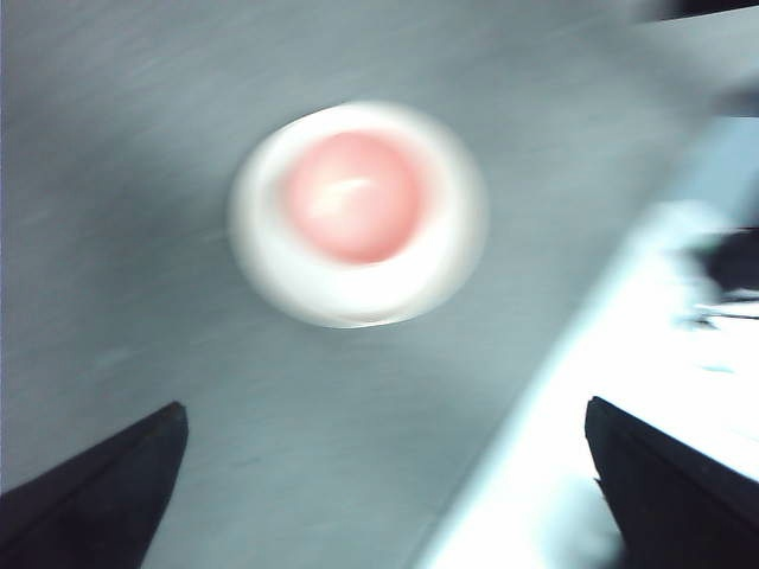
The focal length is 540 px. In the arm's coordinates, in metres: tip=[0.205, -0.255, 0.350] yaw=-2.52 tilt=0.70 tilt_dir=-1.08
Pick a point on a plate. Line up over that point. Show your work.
Plate: at (439, 254)
Spot straight below the gripper: (346, 457)
Gap right in the picture: about 0.077 m
Gap up in the picture: about 0.170 m
Picture right, in the arm's axes = (cos(yaw), sin(yaw)) = (cos(-2.52), sin(-2.52)) = (-0.813, -0.582)
Picture up, in the arm's axes = (-sin(yaw), cos(yaw)) = (0.582, -0.813)
Move = gap right * picture right + gap up * picture up = 0.077 * (-0.813, -0.582) + 0.170 * (0.582, -0.813) = (0.036, -0.183) m
New position = tip + move = (0.205, -0.255) + (0.036, -0.183) = (0.241, -0.438) m
Length of the move = sqrt(0.036^2 + (-0.183)^2) = 0.187 m
Lined up to begin with (within 0.02 m)? 0.187 >= 0.02, so no
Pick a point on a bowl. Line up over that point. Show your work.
Bowl: at (354, 196)
Spot straight below the gripper: (346, 457)
Gap right in the picture: about 0.001 m
Gap up in the picture: about 0.222 m
Picture right, in the arm's axes = (cos(yaw), sin(yaw)) = (cos(-2.52), sin(-2.52)) = (-0.813, -0.582)
Picture up, in the arm's axes = (-sin(yaw), cos(yaw)) = (0.582, -0.813)
Move = gap right * picture right + gap up * picture up = 0.001 * (-0.813, -0.582) + 0.222 * (0.582, -0.813) = (0.128, -0.181) m
New position = tip + move = (0.205, -0.255) + (0.128, -0.181) = (0.333, -0.436) m
Length of the move = sqrt(0.128^2 + (-0.181)^2) = 0.222 m
Lined up to begin with (within 0.02 m)? 0.222 >= 0.02, so no
